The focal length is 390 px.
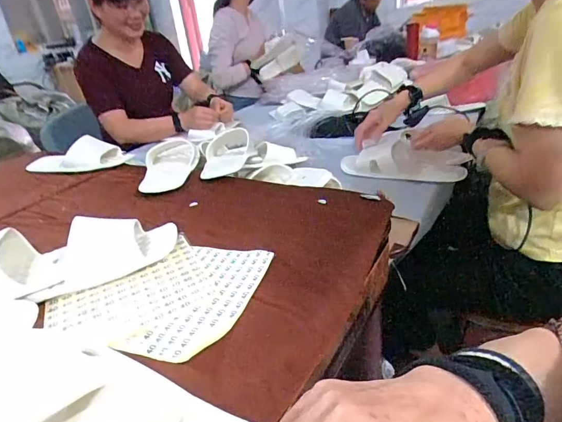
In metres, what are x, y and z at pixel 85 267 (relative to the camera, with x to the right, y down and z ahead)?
(-0.229, 0.065, 0.451)

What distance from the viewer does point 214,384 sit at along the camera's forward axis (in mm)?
307

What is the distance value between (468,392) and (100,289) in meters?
0.381

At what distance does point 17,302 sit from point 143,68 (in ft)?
4.291

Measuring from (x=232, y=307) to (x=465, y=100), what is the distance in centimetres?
127.2

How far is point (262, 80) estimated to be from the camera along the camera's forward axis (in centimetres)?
198.8

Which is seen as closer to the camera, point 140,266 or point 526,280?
point 140,266

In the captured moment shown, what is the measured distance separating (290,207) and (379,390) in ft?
1.225

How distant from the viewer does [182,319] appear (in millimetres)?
379

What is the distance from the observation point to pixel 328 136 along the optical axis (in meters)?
1.168

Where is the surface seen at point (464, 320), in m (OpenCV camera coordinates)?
(0.395, 0.235, 0.836)

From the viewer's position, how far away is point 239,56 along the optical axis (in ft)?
6.391

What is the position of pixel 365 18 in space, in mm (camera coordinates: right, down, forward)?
(553, -1254, 2534)

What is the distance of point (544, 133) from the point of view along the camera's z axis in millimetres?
565

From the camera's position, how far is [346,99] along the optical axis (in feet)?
4.757

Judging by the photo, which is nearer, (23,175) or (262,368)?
(262,368)

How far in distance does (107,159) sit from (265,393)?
72.1cm

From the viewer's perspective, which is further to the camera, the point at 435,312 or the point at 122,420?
the point at 435,312

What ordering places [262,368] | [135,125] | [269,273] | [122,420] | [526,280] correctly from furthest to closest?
1. [135,125]
2. [526,280]
3. [269,273]
4. [262,368]
5. [122,420]

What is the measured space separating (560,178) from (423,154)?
0.934ft

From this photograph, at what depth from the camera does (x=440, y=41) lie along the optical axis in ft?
6.895

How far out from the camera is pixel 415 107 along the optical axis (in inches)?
37.83

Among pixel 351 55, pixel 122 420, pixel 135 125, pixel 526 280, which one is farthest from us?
pixel 351 55
